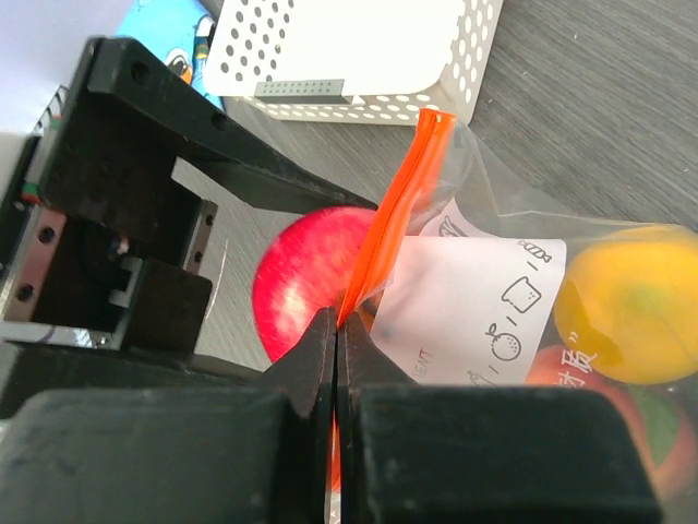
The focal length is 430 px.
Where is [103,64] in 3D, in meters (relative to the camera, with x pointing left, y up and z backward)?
(0.079, 0.066, -0.139)

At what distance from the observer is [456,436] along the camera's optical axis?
0.106 feet

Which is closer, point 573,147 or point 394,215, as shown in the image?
point 394,215

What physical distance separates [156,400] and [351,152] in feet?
1.124

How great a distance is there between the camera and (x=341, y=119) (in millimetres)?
352

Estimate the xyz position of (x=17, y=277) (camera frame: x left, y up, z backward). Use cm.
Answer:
(10.4, -0.3, -13.6)

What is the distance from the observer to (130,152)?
0.160 meters

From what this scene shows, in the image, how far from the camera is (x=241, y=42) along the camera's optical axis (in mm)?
361

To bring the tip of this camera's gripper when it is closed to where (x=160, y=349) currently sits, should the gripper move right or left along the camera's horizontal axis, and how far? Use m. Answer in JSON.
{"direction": "left", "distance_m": 0.077}

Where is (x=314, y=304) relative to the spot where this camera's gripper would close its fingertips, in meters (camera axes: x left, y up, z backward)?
(0.008, 0.005, -0.002)

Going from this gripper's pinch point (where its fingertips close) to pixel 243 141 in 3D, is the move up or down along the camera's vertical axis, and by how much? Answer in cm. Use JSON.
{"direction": "up", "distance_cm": 6.8}

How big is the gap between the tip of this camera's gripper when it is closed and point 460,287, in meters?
0.045

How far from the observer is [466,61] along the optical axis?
26.8 cm

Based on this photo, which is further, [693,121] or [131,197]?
[693,121]

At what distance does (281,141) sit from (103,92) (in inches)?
10.76

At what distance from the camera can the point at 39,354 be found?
126mm

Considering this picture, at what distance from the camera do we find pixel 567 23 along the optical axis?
0.283 metres

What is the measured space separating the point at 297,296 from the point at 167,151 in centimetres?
8.3

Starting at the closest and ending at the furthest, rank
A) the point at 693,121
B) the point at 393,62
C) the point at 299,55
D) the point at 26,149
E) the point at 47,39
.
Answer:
the point at 26,149 → the point at 693,121 → the point at 393,62 → the point at 299,55 → the point at 47,39

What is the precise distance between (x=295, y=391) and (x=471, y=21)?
26.4cm

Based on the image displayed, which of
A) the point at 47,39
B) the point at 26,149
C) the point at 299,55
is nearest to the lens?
the point at 26,149

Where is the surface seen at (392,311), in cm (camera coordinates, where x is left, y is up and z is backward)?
(-1.7, -1.6, -14.9)

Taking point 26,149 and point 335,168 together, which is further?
point 335,168

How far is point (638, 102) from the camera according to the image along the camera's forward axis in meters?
0.254

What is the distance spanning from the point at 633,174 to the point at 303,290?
21.7 centimetres

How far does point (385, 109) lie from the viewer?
30.4cm

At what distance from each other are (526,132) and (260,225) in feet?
0.776
